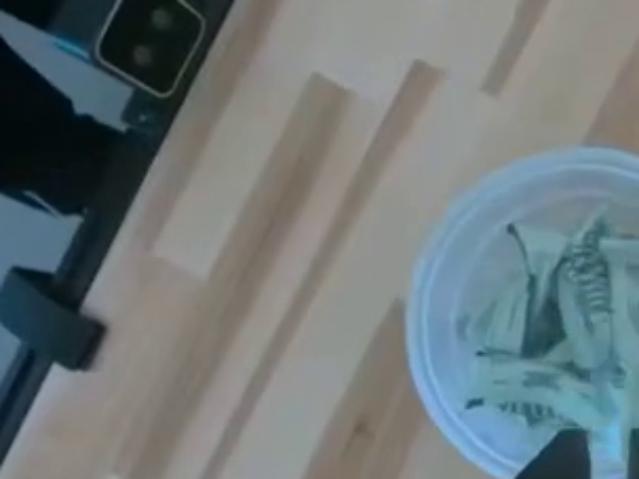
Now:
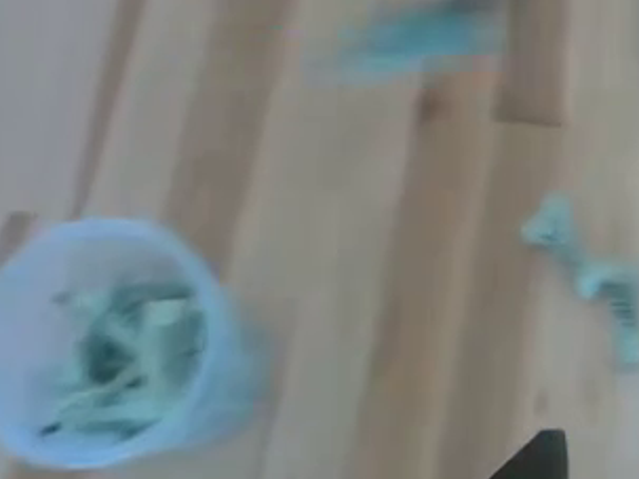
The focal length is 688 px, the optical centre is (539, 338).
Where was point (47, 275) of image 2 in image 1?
[517, 203]
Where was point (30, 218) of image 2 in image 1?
[437, 76]
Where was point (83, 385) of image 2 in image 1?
[514, 356]
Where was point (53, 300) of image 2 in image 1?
[506, 232]
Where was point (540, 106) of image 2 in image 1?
out of view
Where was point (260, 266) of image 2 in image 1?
out of view
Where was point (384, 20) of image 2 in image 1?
out of view
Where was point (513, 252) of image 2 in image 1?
out of view
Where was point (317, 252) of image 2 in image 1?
out of view
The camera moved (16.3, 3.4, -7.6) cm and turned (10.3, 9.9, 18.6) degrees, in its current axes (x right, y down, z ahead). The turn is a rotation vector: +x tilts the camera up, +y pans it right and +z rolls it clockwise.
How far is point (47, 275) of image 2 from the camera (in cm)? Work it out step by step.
Same point in image 1: (517, 203)
Lens distortion: too large to triangulate
Depth: about 29.8 cm
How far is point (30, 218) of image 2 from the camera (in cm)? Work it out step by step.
Same point in image 1: (437, 76)
Lens distortion: too large to triangulate
Depth: about 38.5 cm
